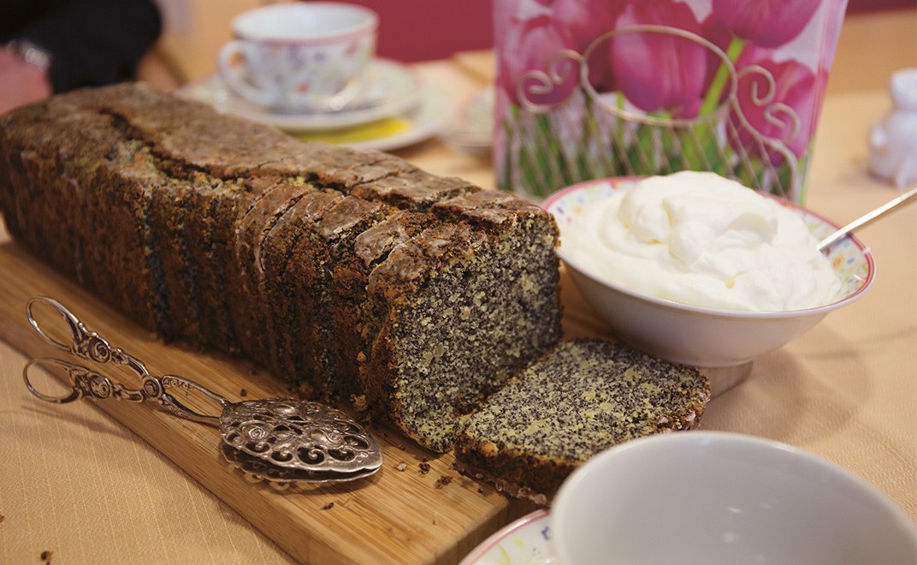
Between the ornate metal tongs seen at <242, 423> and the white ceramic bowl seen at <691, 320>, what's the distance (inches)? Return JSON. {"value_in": 8.6}
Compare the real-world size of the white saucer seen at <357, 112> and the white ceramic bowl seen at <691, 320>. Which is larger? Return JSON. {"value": "white saucer"}
